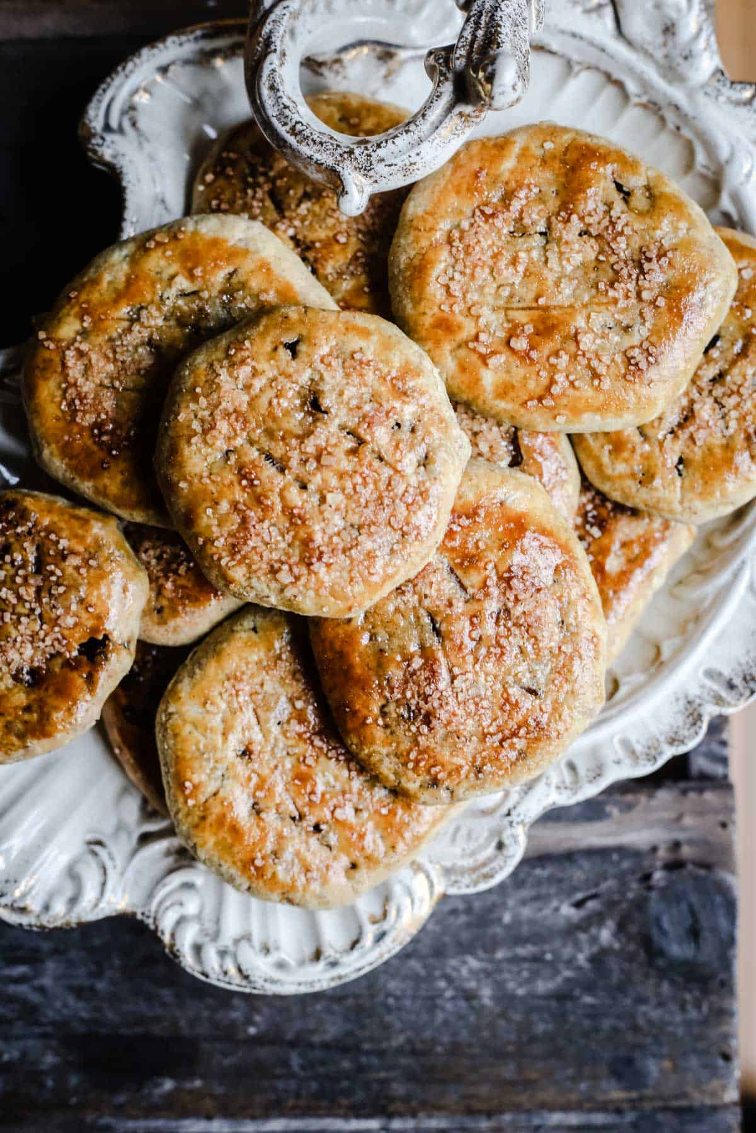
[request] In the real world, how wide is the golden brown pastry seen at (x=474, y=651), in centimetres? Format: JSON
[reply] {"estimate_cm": 7.3}
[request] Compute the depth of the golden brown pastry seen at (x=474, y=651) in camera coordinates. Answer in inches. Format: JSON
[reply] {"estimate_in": 11.9}
